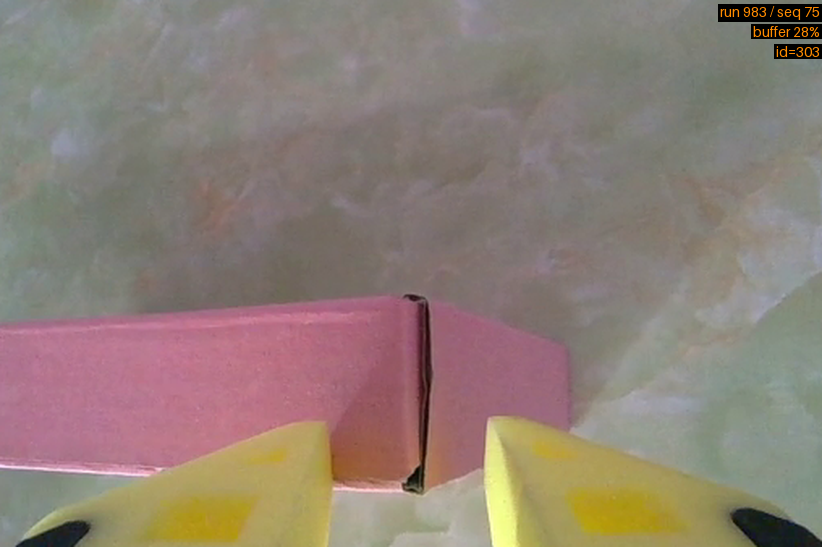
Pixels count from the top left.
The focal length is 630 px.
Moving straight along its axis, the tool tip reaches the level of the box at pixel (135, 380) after 0.021 m.
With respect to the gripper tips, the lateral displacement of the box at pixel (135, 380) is 0.050 m to the left.
